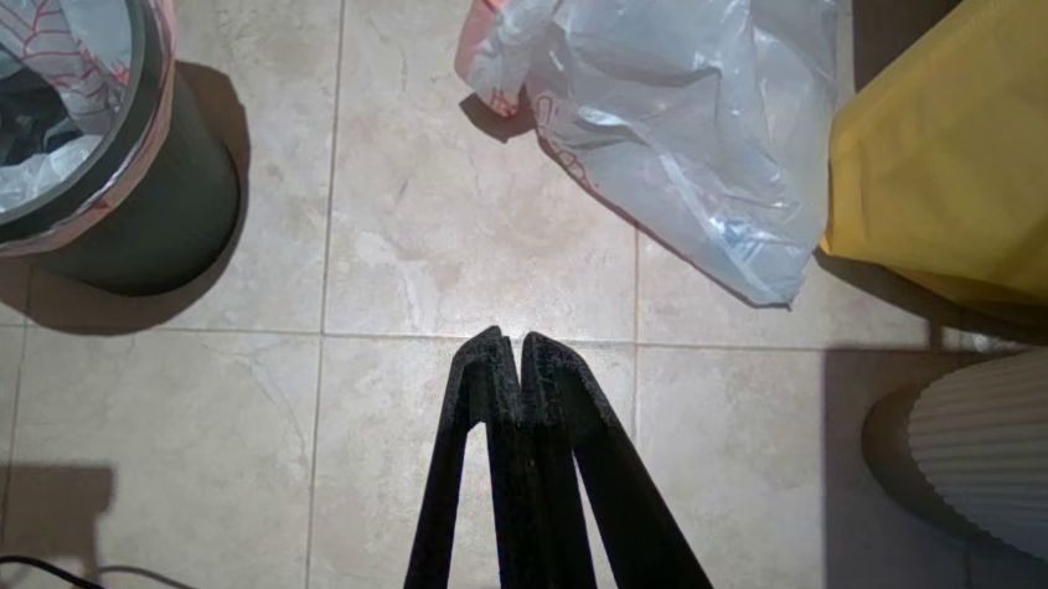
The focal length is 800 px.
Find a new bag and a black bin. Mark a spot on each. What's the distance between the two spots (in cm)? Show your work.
New bag: at (692, 101), depth ≈ 64.4 cm
Black bin: at (185, 212), depth ≈ 69.3 cm
Offset in the image plane ≈ 43.3 cm
Depth offset = 69.3 - 64.4 = 4.9 cm
Straight-line distance = √(offset in the image plane² + depth offset²) = √(43.3² + 4.9²) = 43.6 cm
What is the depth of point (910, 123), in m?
0.591
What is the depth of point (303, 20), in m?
0.823
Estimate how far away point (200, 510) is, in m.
0.767
